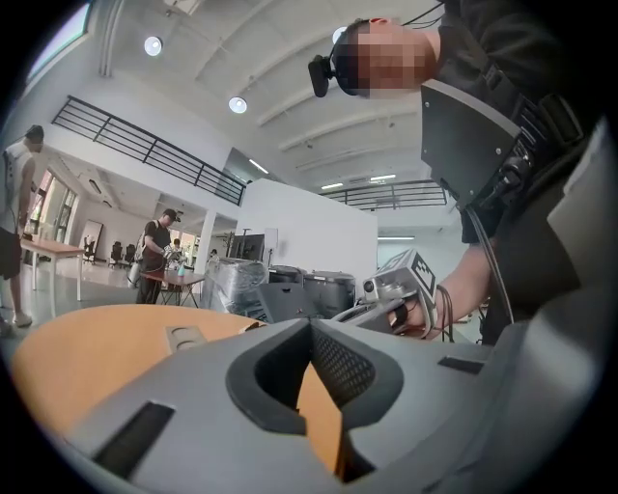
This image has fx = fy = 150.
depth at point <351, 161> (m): 6.81
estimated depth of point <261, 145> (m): 5.77
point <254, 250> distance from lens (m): 3.52
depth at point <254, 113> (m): 4.74
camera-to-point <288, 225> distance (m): 3.75
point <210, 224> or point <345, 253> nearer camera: point <345, 253>
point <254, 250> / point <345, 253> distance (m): 2.20
